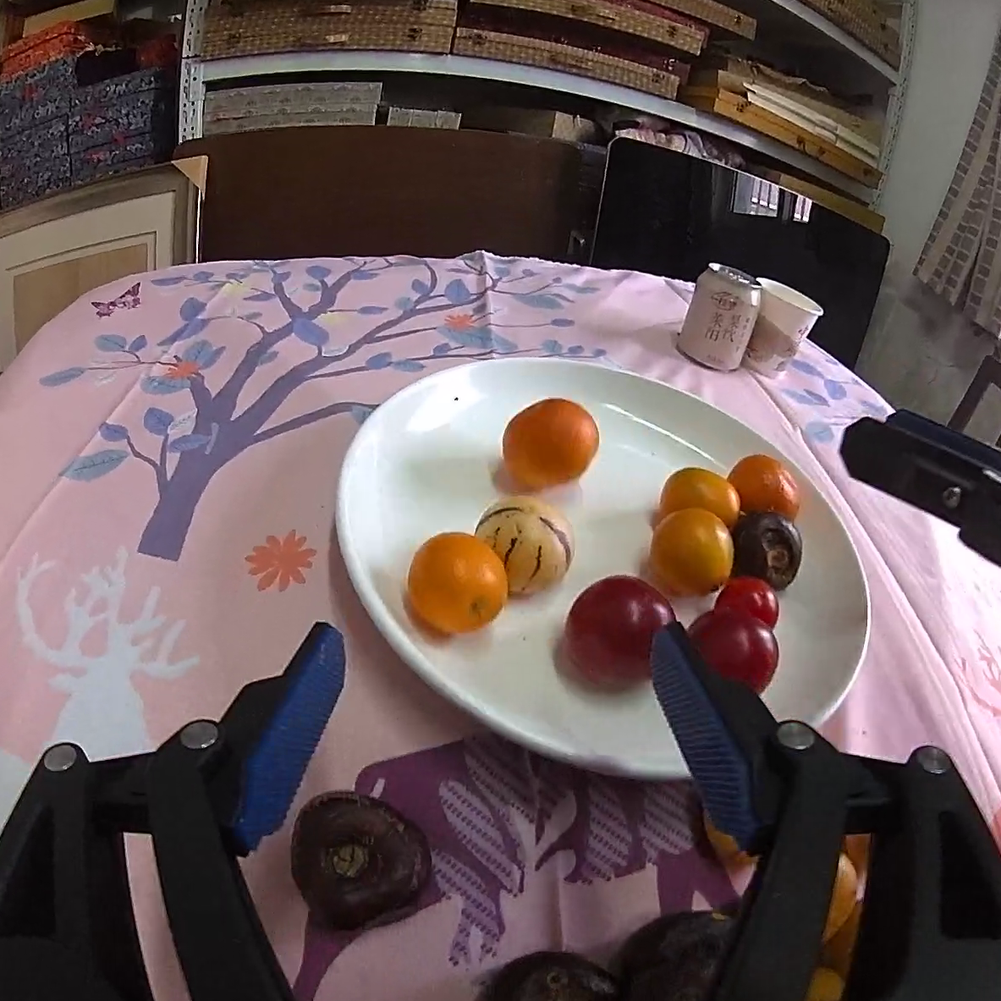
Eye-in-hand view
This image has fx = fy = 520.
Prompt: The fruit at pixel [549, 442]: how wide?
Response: 0.049 m

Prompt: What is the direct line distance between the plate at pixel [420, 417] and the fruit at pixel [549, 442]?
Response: 0.069 m

